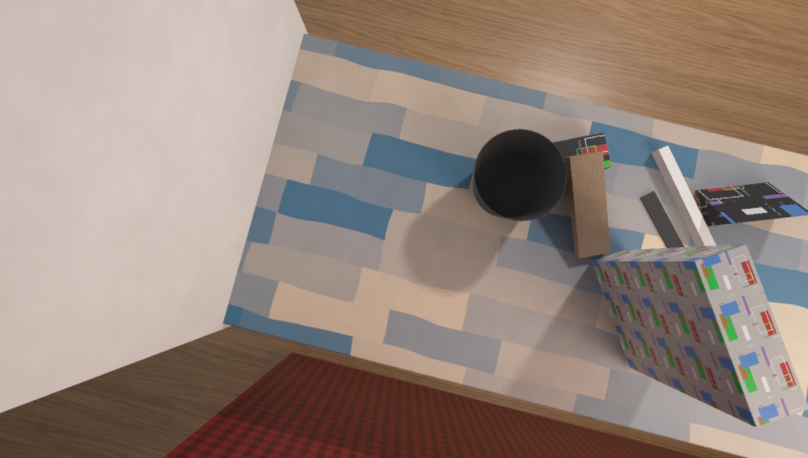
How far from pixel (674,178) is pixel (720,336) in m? 0.33 m.
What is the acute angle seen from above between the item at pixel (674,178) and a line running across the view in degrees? 67°.
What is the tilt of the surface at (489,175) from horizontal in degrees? 0°.
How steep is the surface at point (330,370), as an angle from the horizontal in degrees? 90°.
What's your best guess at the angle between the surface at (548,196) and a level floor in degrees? 81°.
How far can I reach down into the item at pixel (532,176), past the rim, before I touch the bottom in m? 0.09 m.
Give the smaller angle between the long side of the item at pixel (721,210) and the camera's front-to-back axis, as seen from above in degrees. 83°.
